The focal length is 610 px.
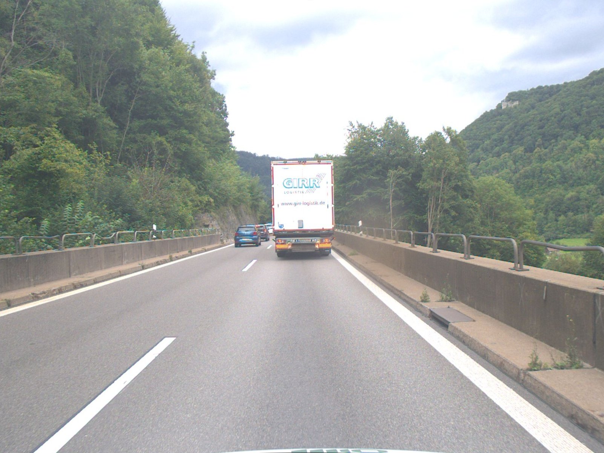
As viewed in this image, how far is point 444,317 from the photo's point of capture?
921 cm

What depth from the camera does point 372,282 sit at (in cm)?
1557

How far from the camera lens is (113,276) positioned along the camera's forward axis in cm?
1789

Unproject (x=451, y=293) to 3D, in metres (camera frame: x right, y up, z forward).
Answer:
(2.67, -1.15, 10.85)

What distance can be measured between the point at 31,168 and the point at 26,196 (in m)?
1.46

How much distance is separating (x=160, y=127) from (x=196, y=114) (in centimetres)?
748

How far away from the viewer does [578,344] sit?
6237mm

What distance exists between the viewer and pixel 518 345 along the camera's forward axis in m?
6.90

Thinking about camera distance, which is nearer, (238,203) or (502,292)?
(502,292)

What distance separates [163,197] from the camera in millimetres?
46645

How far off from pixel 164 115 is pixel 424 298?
45.0 meters

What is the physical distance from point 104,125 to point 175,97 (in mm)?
11166

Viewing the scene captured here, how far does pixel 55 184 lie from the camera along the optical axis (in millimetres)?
37271

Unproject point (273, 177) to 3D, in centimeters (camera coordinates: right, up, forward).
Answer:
(-114, 185, 2437)

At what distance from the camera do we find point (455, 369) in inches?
251

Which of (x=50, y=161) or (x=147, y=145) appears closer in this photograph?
(x=50, y=161)

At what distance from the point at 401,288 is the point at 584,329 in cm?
678

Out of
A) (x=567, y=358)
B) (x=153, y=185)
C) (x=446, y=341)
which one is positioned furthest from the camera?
(x=153, y=185)

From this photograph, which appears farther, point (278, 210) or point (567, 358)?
point (278, 210)

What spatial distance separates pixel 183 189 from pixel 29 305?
41359mm

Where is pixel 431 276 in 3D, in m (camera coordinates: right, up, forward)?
(2.76, -1.00, 12.96)

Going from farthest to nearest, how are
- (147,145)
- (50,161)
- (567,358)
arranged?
1. (147,145)
2. (50,161)
3. (567,358)

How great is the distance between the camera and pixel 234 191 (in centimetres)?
6639
